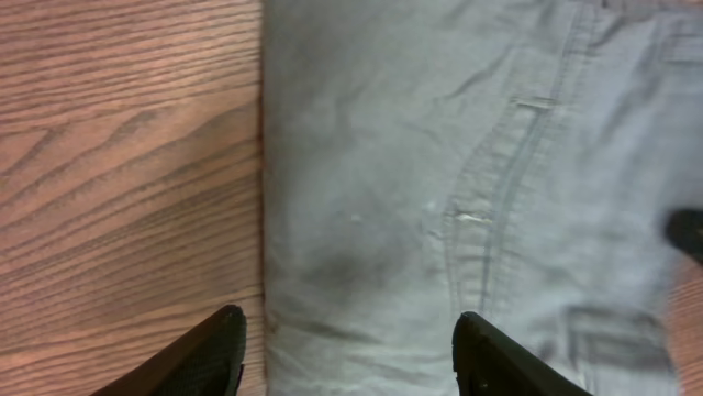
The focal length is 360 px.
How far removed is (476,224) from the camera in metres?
0.240

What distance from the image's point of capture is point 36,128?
191mm

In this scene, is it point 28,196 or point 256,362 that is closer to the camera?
point 28,196

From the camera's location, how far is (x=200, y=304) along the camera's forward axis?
22.8 centimetres

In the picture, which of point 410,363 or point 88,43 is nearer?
point 88,43

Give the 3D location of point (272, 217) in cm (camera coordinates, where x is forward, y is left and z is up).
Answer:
(21.9, 4.9, -1.1)

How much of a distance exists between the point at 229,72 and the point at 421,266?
0.557 feet

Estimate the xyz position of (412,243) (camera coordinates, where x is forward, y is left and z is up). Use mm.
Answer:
(237, -39, -30)

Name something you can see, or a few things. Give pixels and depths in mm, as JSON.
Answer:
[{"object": "grey shorts", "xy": [461, 165], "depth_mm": 229}]

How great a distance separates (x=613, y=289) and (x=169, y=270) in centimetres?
32.0

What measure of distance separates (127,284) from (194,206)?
66 mm

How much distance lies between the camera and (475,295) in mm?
252

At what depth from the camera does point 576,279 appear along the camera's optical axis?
0.869 feet

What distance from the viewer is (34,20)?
0.179 metres

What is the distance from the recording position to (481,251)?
245 millimetres

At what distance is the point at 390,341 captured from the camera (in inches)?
9.87

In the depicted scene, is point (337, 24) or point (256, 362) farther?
point (256, 362)

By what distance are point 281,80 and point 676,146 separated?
27.6cm
